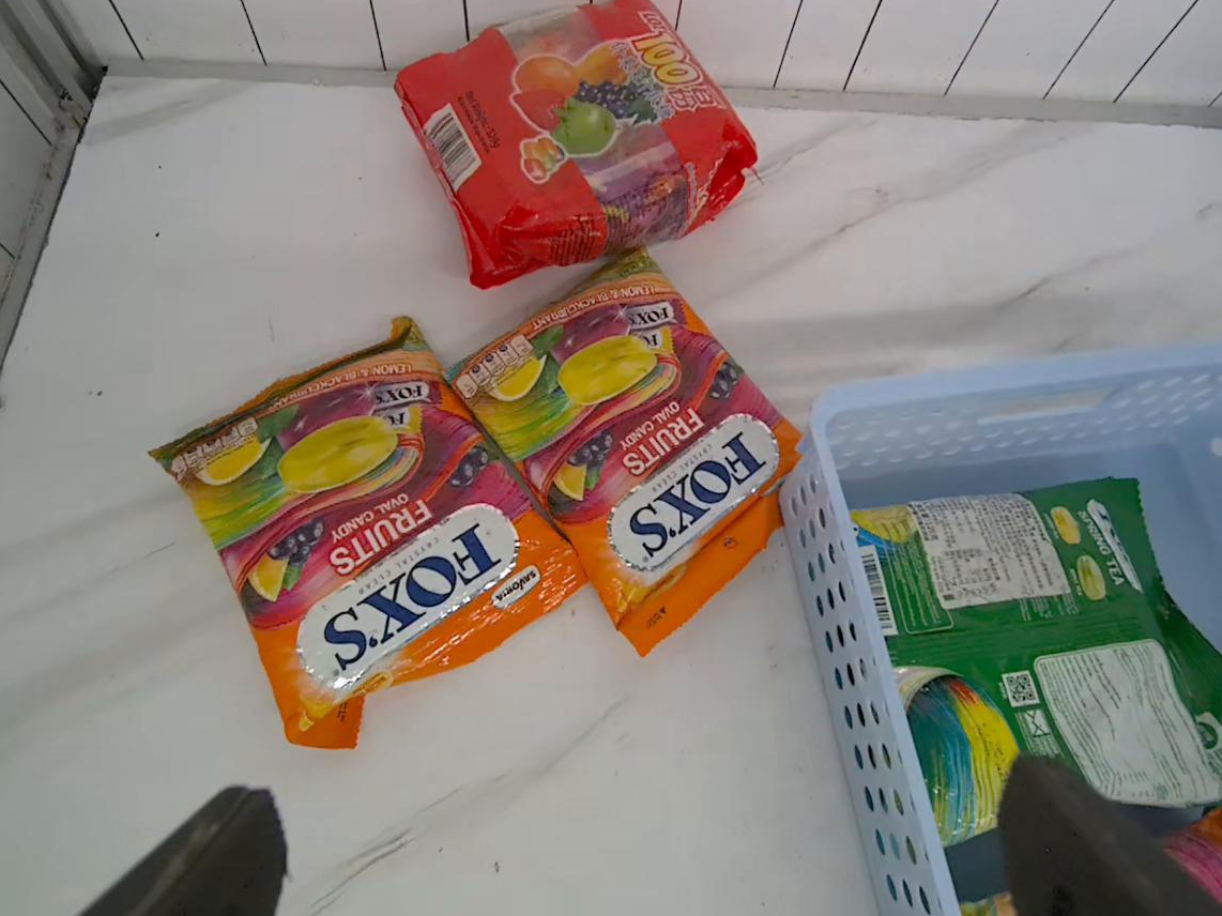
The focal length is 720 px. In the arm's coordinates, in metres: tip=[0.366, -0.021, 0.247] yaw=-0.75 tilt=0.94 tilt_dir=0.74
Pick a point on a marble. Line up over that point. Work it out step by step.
Marble: at (575, 851)
Spot straight below the gripper: (533, 796)
Offset right in the picture ≈ 0.018 m
Offset up in the picture ≈ -0.018 m
Picture right, in the arm's axes = (cos(yaw), sin(yaw)) = (cos(-0.75), sin(-0.75)) = (0.732, -0.682)
Picture up, in the arm's axes = (-sin(yaw), cos(yaw)) = (0.682, 0.732)
Move = offset right × picture right + offset up × picture up = 0.018 × (0.732, -0.682) + (-0.018) × (0.682, 0.732) = (0.001, -0.025) m
Goal = tip + move = (0.366, -0.021) + (0.001, -0.025) = (0.367, -0.046) m
Distance to move = √(0.001² + (-0.025)²) = 0.025 m
Lined up to begin with (within 0.02 m)? 0.025 ≥ 0.02, so no
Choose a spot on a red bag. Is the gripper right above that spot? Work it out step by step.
Red bag: at (581, 134)
Spot straight below the gripper: (533, 796)
Offset right in the picture ≈ 0.014 m
Offset up in the picture ≈ 0.286 m
Picture right, in the arm's axes = (cos(yaw), sin(yaw)) = (cos(-0.75), sin(-0.75)) = (0.732, -0.682)
Picture up, in the arm's axes = (-sin(yaw), cos(yaw)) = (0.682, 0.732)
Move = offset right × picture right + offset up × picture up = 0.014 × (0.732, -0.682) + 0.286 × (0.682, 0.732) = (0.205, 0.200) m
Goal = tip + move = (0.366, -0.021) + (0.205, 0.200) = (0.571, 0.179) m
Distance to move = √(0.205² + 0.200²) = 0.286 m
Lined up (within 0.02 m)? 0.286 ≥ 0.02, so no
